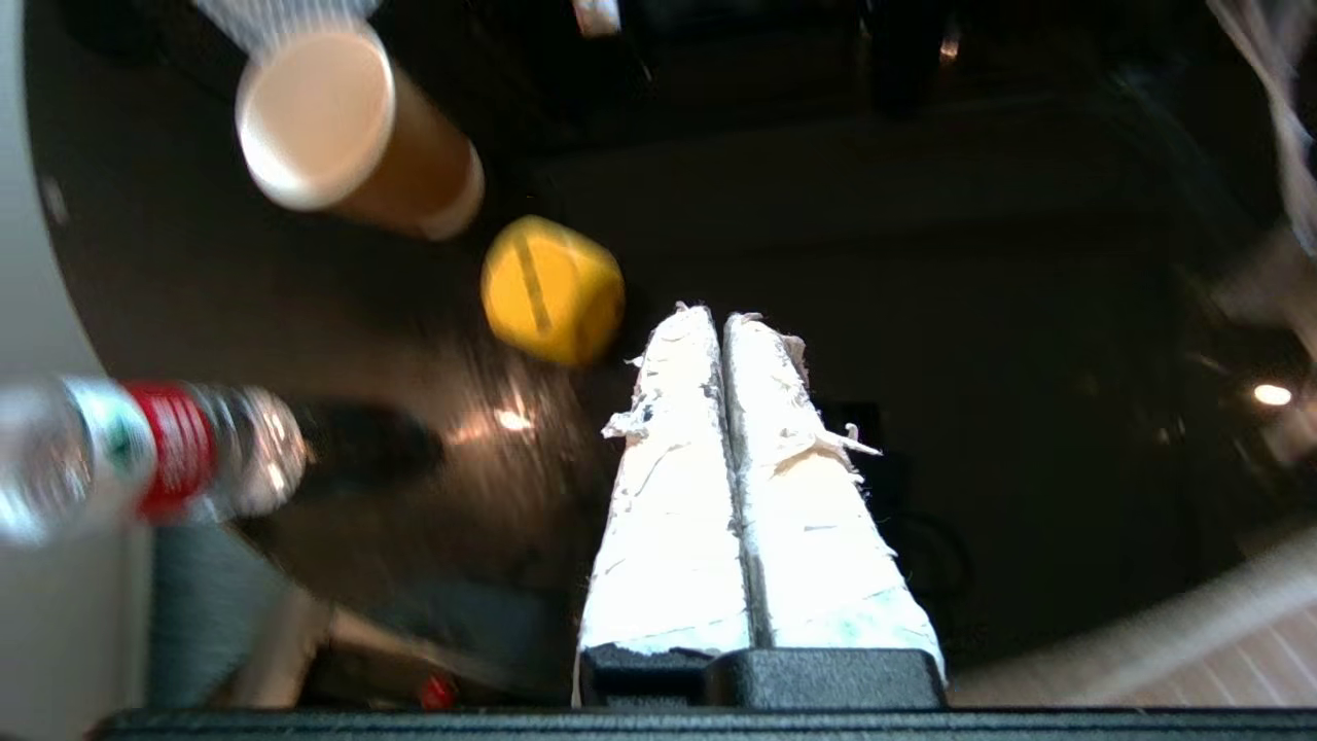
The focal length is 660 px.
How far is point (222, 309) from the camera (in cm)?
42.3
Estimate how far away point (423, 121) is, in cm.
31.9
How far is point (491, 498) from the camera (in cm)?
35.5
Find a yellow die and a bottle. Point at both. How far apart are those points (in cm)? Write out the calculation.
Yellow die: at (550, 281), depth ≈ 30.9 cm
Bottle: at (135, 451), depth ≈ 29.4 cm
Offset in the image plane ≈ 19.9 cm
Depth offset = 30.9 - 29.4 = 1.5 cm
Distance = √(offset in the image plane² + depth offset²) = √(19.9² + 1.5²) = 20.0 cm
